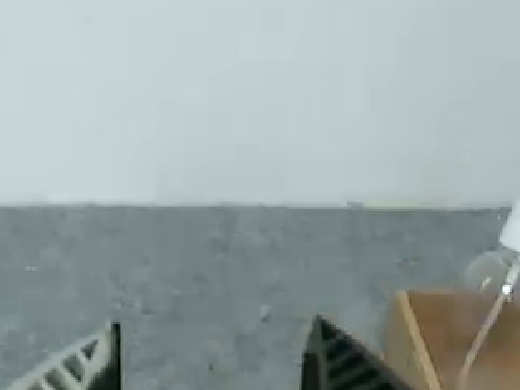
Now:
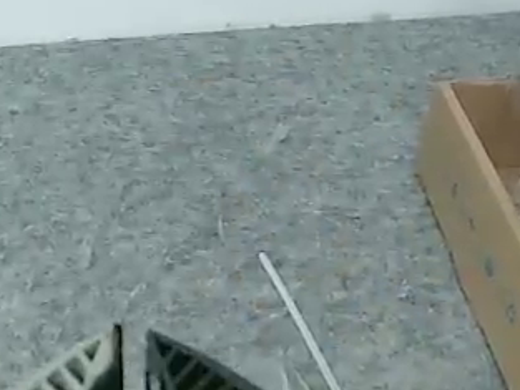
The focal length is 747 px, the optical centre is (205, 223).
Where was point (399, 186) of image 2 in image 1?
hidden
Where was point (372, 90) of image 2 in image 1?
[344, 275]
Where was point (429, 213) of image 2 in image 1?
out of view
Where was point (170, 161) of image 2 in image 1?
[164, 330]
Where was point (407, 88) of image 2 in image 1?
[375, 275]
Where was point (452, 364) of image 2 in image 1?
out of view
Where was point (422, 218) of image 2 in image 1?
out of view
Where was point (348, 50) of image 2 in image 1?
[326, 234]
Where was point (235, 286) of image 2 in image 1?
out of view
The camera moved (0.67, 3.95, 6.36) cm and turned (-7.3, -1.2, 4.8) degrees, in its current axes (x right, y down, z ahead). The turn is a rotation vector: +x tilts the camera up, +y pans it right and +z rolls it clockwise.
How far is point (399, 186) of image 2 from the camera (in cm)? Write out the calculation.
In image 1: hidden, so can't triangulate
Depth ≈ 37.2 cm
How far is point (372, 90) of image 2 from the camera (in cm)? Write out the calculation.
In image 1: (344, 275)
Lens distortion: small
Without the rotation = (344, 275) rotated by (7.3, 1.2, -4.8) degrees = (360, 167)
Shift in y = 167 - 90 = 77 px
Pixels from centre = 167 - 223 = -56 px
Depth = (focal length * move down - pixels from centre * move ahead) / shift = (747 * 3.95 - (-56) * 6.36) / 77 = (2950.65 - (-356.16)) / 77 = 3306.81 / 77 = 42.9 cm
